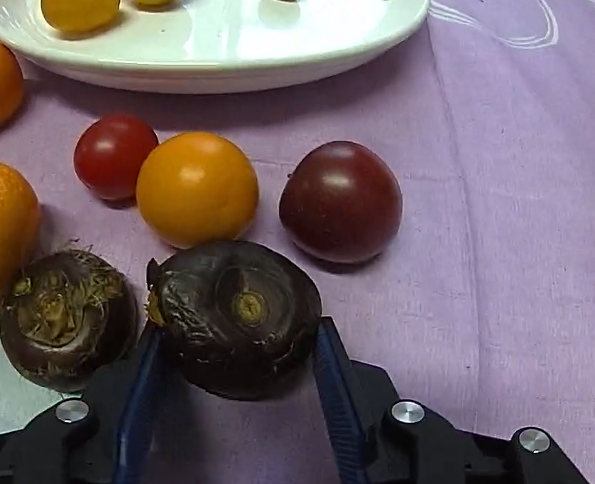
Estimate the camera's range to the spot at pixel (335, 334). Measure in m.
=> approx. 0.113 meters
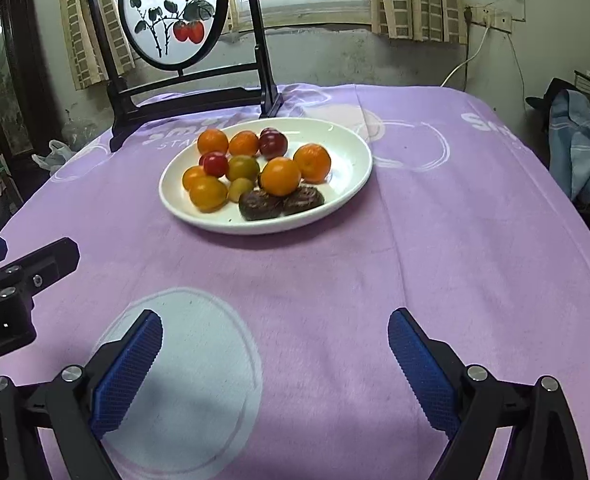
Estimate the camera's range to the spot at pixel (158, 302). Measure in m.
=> approx. 0.241 meters
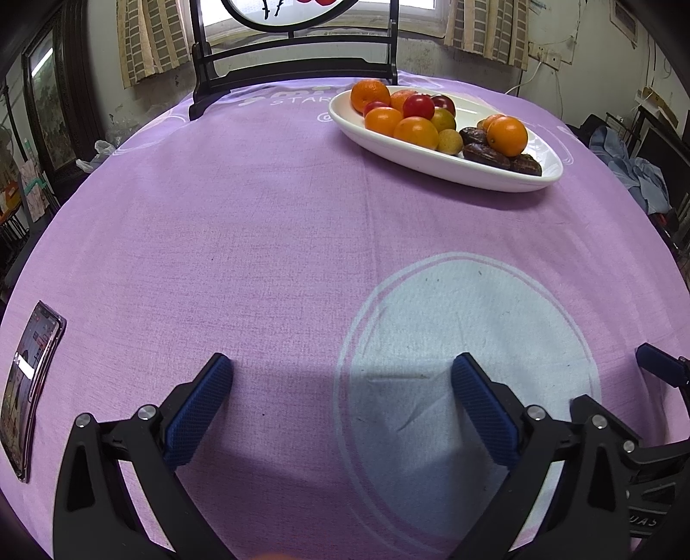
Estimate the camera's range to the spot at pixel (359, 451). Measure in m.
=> approx. 0.090 meters
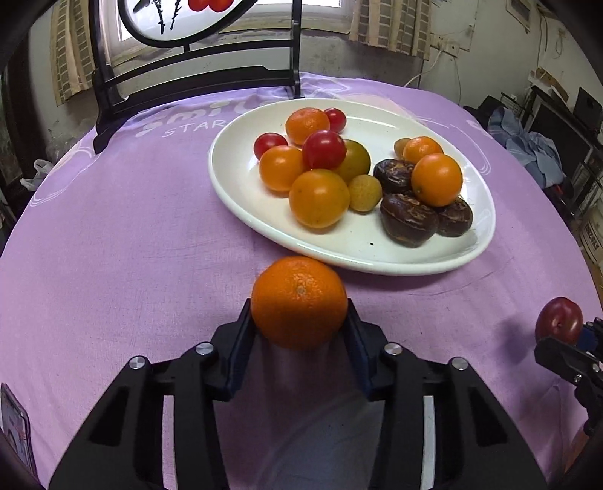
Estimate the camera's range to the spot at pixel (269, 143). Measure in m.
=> approx. 0.178 meters
